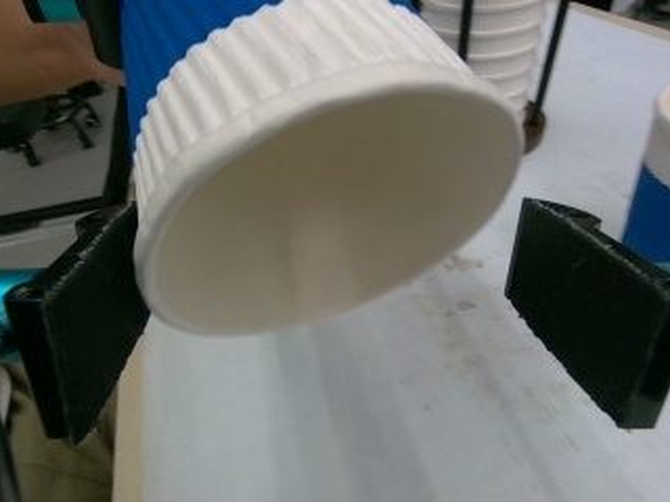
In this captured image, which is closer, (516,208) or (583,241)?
(583,241)

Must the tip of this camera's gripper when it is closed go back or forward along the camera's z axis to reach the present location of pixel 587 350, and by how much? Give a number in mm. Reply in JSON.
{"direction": "back", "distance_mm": 30}

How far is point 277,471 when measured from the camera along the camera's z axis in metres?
0.177

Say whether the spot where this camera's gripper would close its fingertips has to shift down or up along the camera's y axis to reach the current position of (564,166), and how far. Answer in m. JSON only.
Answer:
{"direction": "up", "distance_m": 0.066}

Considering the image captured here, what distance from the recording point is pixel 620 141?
0.341 metres

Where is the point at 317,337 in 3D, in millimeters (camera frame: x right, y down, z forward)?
(-9, 43, 225)

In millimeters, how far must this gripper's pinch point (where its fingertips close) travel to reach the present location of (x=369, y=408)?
103

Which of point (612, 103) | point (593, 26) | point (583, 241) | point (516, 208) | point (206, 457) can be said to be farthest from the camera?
point (593, 26)

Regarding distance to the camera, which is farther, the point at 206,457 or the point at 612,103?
the point at 612,103

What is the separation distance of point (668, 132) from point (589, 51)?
1.151ft

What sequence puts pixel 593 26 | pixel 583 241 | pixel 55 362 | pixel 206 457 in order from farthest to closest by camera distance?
pixel 593 26 > pixel 206 457 > pixel 583 241 > pixel 55 362

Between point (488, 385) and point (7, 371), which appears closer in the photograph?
point (488, 385)

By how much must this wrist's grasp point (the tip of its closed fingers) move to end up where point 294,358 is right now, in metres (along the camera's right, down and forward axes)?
(-0.019, 0.043, 0.104)

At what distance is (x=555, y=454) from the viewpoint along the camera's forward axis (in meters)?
0.178

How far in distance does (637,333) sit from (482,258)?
18.9 centimetres

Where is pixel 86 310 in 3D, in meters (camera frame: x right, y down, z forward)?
(-0.042, 0.010, 0.073)

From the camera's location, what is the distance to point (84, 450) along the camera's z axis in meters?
0.280

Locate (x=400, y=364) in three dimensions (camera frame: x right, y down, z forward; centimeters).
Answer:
(3.0, 5.2, 21.1)

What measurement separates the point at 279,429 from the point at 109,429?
0.177m

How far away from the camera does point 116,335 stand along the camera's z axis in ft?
0.267

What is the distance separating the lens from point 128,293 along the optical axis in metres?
0.087

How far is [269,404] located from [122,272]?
13.2 cm

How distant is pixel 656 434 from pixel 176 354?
20.5cm

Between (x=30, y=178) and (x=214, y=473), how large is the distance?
76.35 inches

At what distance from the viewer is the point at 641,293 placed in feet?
0.239

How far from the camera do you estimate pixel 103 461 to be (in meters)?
0.279

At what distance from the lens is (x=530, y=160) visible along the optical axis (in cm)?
32.9
